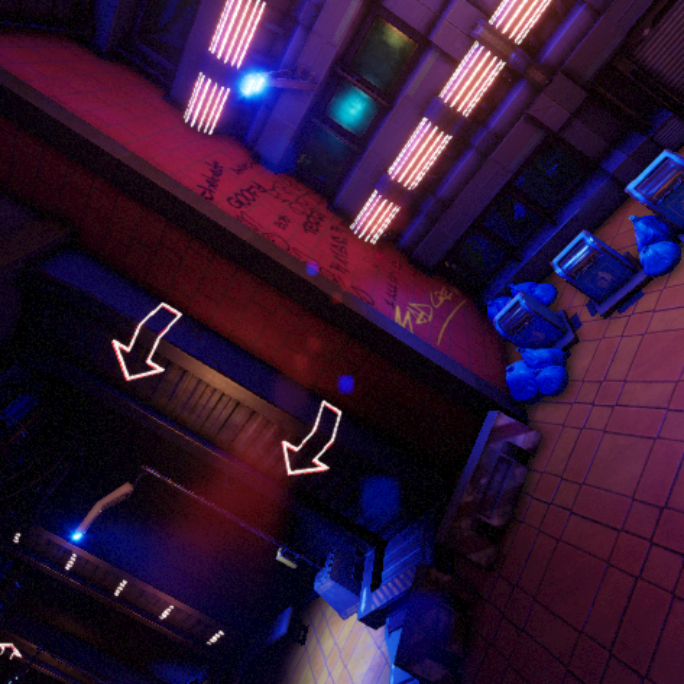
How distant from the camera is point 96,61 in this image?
1004 centimetres

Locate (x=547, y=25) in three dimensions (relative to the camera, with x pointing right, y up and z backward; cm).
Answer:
(411, 638, -911)

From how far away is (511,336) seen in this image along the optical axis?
9.62m

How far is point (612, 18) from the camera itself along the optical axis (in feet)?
28.0

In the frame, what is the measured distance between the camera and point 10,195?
852 cm

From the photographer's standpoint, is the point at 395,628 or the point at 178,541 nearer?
the point at 395,628

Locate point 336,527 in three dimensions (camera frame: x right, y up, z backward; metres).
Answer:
(-0.15, -4.11, -10.62)

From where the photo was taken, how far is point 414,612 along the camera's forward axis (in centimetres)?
751

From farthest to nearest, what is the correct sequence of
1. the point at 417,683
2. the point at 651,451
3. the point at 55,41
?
the point at 55,41, the point at 417,683, the point at 651,451

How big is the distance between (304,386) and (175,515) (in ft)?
20.8

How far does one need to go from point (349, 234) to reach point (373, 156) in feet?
6.18

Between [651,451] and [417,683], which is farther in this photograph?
[417,683]

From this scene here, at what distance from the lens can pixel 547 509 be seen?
24.5ft

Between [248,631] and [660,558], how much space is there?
41.5 ft

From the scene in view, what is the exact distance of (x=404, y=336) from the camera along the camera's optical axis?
870 centimetres

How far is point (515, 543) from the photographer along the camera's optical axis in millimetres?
7695

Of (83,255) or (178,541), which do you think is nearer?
(83,255)

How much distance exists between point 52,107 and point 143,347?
177 inches

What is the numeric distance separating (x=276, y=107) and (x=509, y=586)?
10.4 meters

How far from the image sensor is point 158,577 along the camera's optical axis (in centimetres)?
1401

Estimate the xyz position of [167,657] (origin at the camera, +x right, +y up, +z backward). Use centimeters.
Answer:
(-677, -1207, -1827)

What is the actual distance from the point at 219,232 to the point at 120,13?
6.53m

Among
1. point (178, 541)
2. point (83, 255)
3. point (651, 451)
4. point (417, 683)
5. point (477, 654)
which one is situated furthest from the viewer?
point (178, 541)
